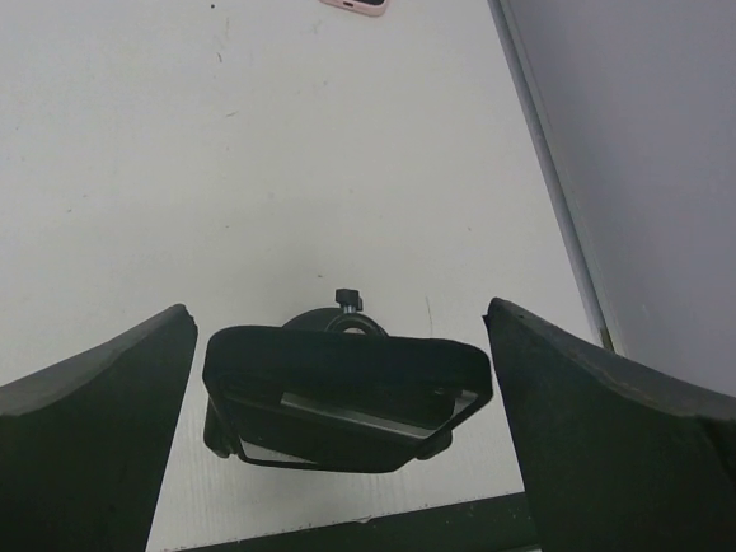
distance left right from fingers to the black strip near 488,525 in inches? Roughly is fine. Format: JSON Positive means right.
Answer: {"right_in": 4}
